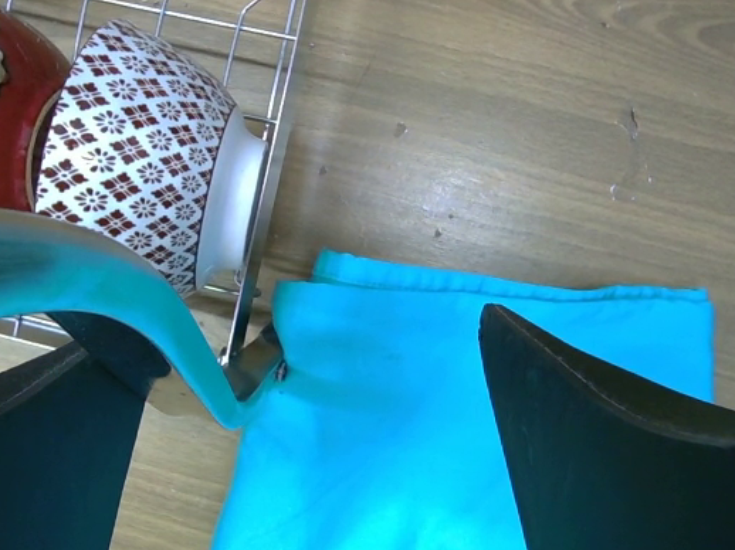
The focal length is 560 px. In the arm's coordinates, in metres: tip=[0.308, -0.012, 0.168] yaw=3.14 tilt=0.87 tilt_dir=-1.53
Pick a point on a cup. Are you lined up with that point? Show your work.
Cup: pixel (152, 155)
Spot straight below the gripper: (340, 286)
Gap right in the image ≈ -0.054 m
Gap up in the image ≈ 0.049 m
Image right, in the arm's axes = (cos(yaw), sin(yaw)) = (cos(3.14), sin(3.14)) = (-1.000, 0.002)
Image up, in the arm's axes = (-sin(yaw), cos(yaw)) = (-0.002, -1.000)
Move = gap right * image right + gap up * image up = -0.054 * (-1.000, 0.002) + 0.049 * (-0.002, -1.000) = (0.054, -0.049) m
Target = tip + move = (0.308, -0.012) + (0.054, -0.049) = (0.362, -0.061) m
Distance to move = sqrt(0.054^2 + (-0.049)^2) = 0.073 m
Lined up (within 0.02 m)? 0.073 >= 0.02, so no
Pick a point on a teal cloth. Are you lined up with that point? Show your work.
Teal cloth: pixel (372, 475)
Spot straight below the gripper: (340, 286)
Gap right in the image ≈ 0.014 m
Gap up in the image ≈ -0.095 m
Image right, in the arm's axes = (cos(yaw), sin(yaw)) = (cos(3.14), sin(3.14)) = (-1.000, 0.002)
Image up, in the arm's axes = (-sin(yaw), cos(yaw)) = (-0.002, -1.000)
Move = gap right * image right + gap up * image up = 0.014 * (-1.000, 0.002) + (-0.095) * (-0.002, -1.000) = (-0.014, 0.095) m
Target = tip + move = (0.308, -0.012) + (-0.014, 0.095) = (0.294, 0.083) m
Distance to move = sqrt((-0.014)^2 + 0.095^2) = 0.096 m
Lined up (within 0.02 m)? 0.096 >= 0.02, so no
